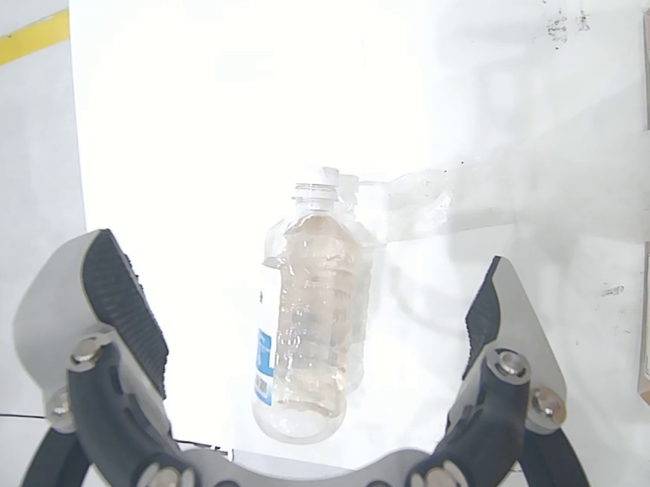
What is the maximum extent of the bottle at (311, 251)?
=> 19.5 cm
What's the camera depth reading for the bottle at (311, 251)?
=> 28.0 cm
